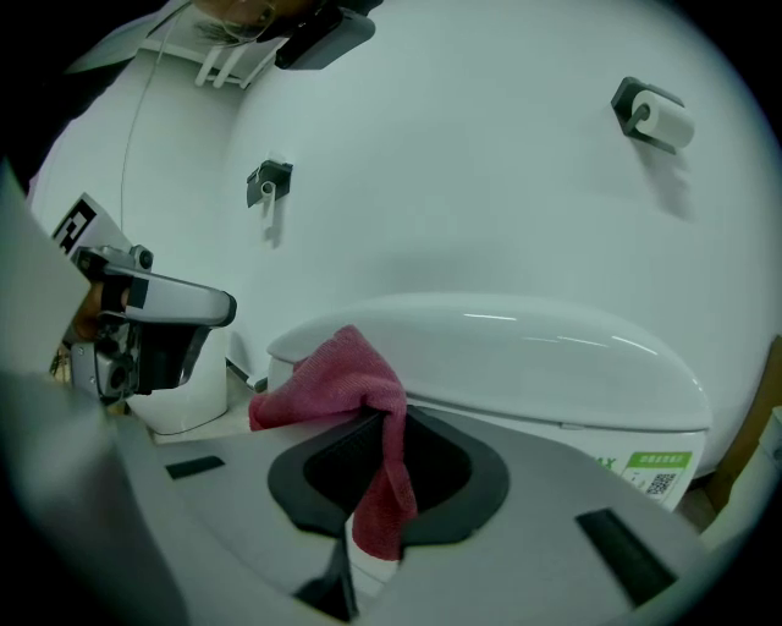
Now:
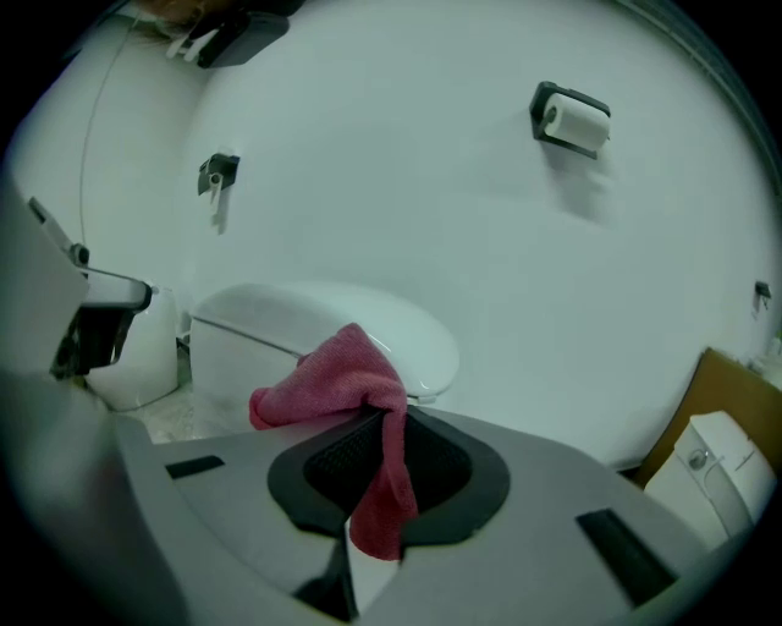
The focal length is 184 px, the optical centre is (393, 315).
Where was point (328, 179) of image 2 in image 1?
[415, 175]
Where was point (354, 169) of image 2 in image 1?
[449, 163]
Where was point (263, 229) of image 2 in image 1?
[331, 238]
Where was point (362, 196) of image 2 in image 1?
[465, 192]
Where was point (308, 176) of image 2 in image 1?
[387, 174]
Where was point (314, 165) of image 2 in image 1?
[394, 162]
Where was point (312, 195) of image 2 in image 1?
[396, 194]
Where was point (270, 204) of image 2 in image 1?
[339, 210]
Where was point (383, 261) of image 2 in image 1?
[500, 268]
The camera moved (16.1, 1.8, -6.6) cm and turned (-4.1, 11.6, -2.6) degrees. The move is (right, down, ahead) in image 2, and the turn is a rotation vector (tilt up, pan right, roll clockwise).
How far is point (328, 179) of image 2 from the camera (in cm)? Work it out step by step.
Match in image 1: (415, 175)
Lens distortion: too large to triangulate
Depth by eye: about 39.6 cm
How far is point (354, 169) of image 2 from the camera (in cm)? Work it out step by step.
Match in image 1: (449, 163)
Lens distortion: too large to triangulate
Depth by eye: about 37.3 cm
